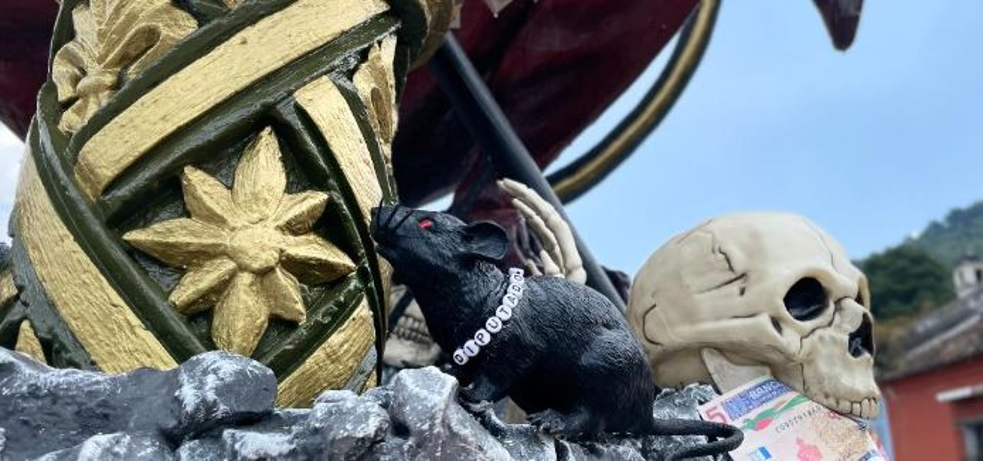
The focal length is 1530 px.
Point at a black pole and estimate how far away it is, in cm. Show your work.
Location: (503, 142)
Edges: (438, 51), (622, 309)
Apparent size = sqrt((622 - 438)^2 + (309 - 51)^2) = 317 px
Physical size: about 32.0 cm
Depth = focal length * physical size / apparent size = 1530 * 32.0 / 317 = 154.4 cm
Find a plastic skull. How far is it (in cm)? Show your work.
Location: (759, 309)
Edges: (638, 275), (873, 343)
Apparent size = sqrt((873 - 638)^2 + (343 - 275)^2) = 245 px
Physical size: about 20.1 cm
Depth = focal length * physical size / apparent size = 1530 * 20.1 / 245 = 125.5 cm
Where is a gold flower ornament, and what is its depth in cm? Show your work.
Location: (245, 247)
Edges: (220, 346), (271, 131)
Apparent size = sqrt((271 - 220)^2 + (346 - 131)^2) = 221 px
Physical size: about 15.0 cm
Depth = focal length * physical size / apparent size = 1530 * 15.0 / 221 = 103.8 cm
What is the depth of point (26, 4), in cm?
175.3
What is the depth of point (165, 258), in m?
1.033
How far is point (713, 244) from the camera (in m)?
1.293
